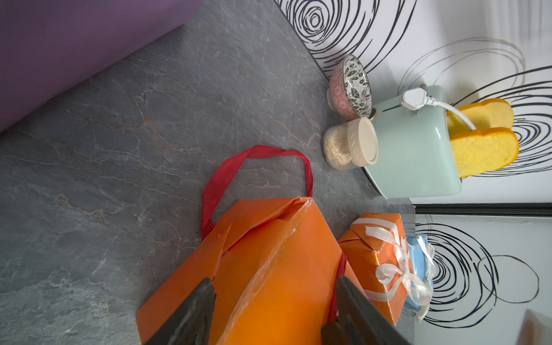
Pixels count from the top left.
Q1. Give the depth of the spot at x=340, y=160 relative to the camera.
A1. about 34.6 cm

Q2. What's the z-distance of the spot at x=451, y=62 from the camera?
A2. about 36.2 cm

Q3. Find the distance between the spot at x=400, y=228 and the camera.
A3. about 37.0 cm

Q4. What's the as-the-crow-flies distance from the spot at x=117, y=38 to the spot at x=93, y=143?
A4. about 7.9 cm

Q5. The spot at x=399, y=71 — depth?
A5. about 40.4 cm

